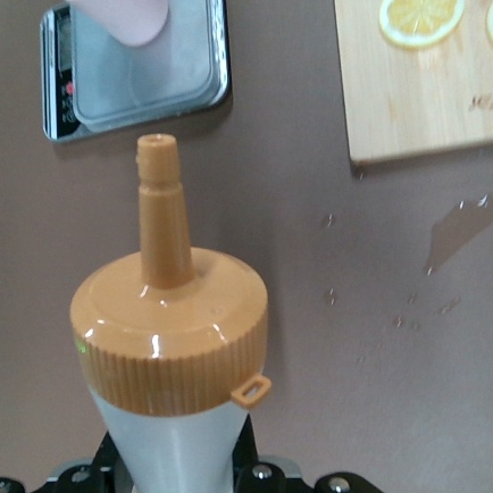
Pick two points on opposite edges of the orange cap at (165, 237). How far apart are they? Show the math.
Actual span ≈ 6.4 cm
Edges: (162, 135), (172, 415)
Span in pixels = √((172 − 162)² + (415 − 135)²) = 280 px
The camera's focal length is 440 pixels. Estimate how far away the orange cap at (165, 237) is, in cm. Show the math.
Depth = focal length × actual span / span in pixels = 440 × 6.4 / 280 = 10.1 cm
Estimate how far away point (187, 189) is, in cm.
41.3
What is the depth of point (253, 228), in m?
0.39
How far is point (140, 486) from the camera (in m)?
0.13
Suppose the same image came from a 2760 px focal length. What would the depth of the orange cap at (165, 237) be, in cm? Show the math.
Depth = focal length × actual span / span in pixels = 2760 × 6.4 / 280 = 63.1 cm
